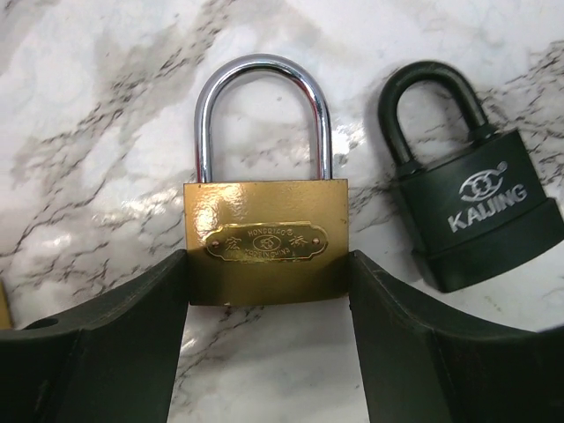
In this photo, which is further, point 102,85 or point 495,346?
point 102,85

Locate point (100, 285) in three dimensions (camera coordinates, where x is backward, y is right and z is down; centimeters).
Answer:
(-15.4, -8.3, 3.2)

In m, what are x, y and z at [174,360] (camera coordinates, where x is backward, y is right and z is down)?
(-0.121, -0.039, 0.051)

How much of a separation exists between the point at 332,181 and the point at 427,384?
8.6cm

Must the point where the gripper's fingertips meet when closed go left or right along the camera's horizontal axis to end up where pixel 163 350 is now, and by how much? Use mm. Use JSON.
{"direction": "left", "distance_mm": 32}

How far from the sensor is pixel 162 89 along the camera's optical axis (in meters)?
0.146

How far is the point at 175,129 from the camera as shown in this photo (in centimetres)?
14.8

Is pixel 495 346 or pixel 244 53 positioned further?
pixel 244 53

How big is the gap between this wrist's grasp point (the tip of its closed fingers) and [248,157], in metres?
0.045

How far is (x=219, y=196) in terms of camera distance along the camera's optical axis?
0.447 ft

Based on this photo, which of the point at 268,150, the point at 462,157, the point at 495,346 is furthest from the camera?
the point at 268,150

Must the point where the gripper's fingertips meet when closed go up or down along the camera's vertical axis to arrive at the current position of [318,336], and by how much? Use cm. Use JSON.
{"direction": "down", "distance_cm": 3.7}

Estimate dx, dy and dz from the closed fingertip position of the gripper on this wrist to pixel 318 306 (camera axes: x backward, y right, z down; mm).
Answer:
(-9, 22, 23)

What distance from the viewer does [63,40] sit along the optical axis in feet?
0.467

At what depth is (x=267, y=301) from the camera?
14.0cm

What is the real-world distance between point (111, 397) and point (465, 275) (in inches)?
4.82

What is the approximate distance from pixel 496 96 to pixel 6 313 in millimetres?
236

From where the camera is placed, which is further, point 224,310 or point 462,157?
point 224,310

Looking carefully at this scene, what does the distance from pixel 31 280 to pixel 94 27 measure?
113 mm

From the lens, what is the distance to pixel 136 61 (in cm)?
14.4

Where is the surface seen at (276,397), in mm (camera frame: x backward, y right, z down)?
(-163, -4, 86)

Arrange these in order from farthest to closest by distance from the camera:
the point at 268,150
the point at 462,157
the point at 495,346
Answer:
the point at 268,150 → the point at 462,157 → the point at 495,346

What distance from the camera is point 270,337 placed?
15.9 centimetres

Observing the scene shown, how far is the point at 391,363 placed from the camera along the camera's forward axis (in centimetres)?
8.6

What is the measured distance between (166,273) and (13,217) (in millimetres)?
88

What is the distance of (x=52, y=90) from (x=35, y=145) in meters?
0.025

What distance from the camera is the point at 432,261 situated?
13.3 cm
